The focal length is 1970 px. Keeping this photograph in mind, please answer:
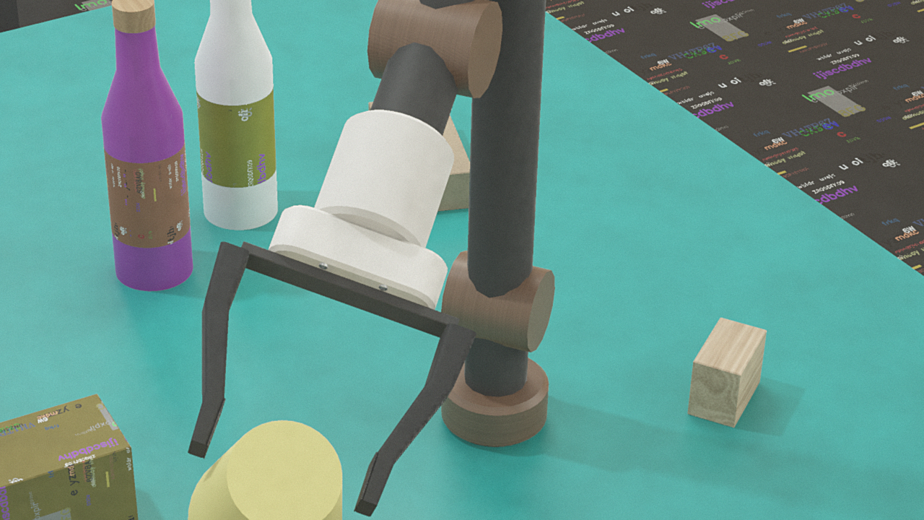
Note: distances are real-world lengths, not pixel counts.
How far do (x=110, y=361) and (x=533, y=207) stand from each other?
356mm

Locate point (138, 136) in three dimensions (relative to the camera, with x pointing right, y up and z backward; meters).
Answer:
(-0.235, 0.090, -1.435)

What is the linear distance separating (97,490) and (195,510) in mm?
247

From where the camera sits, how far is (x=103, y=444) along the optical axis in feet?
4.096

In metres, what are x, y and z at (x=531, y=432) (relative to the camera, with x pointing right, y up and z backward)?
(0.048, -0.120, -1.368)

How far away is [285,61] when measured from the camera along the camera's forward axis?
1.821 meters

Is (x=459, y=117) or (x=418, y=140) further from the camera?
(x=459, y=117)

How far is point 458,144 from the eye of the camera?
5.364 feet

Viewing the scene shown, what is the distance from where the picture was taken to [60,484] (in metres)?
1.235

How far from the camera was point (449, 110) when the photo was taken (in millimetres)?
1115

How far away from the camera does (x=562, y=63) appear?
1.829 meters

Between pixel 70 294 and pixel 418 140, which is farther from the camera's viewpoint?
pixel 70 294

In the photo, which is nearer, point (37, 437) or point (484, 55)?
point (484, 55)

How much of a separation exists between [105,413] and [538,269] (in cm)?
30.1

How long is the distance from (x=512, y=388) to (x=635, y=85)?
520 mm

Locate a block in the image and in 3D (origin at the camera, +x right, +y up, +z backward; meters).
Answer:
(726, 372), at (0.183, -0.078, -1.367)

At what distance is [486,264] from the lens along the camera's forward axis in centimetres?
129.8

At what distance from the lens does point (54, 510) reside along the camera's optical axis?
4.077 ft
